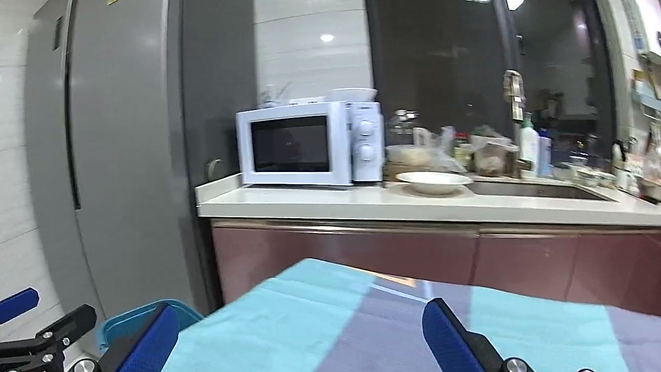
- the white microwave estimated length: 45.1 centimetres
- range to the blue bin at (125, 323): 53.4 centimetres
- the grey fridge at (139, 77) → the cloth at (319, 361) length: 86.0 centimetres
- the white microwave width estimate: 23.8 centimetres
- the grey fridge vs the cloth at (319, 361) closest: the cloth
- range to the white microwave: 86.3 centimetres
